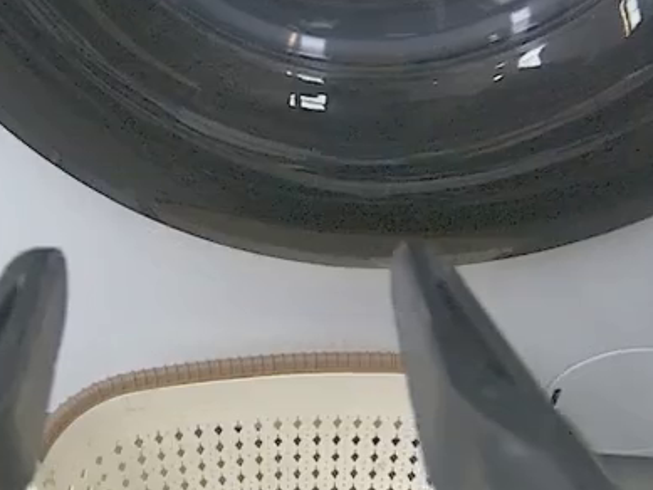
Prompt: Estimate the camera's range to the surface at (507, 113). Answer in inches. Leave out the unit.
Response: 15.5

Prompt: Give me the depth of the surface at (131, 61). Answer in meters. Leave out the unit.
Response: 0.390

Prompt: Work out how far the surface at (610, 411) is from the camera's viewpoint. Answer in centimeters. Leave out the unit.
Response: 58.1

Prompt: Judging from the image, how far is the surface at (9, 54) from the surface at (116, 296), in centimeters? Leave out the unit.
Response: 19.5

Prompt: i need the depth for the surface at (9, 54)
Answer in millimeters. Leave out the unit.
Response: 376

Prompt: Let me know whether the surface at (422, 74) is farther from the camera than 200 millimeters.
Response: yes

